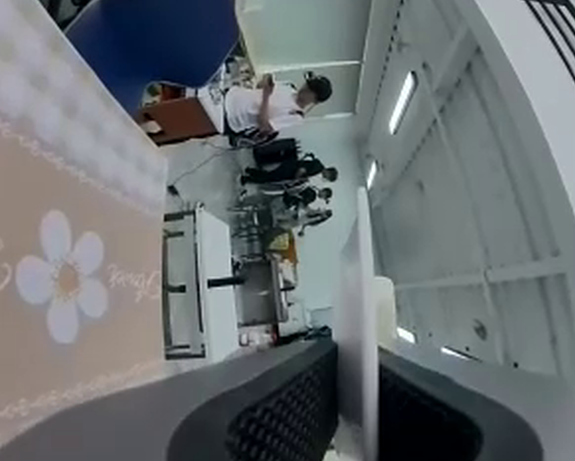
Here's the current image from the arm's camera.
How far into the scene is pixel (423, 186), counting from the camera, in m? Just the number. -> 3.702
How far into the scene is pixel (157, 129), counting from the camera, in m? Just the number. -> 2.257
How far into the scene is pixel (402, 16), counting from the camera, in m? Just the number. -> 3.213
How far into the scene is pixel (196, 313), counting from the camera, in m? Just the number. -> 1.323
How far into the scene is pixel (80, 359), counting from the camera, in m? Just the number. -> 0.381
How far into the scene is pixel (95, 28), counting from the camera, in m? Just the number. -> 0.747
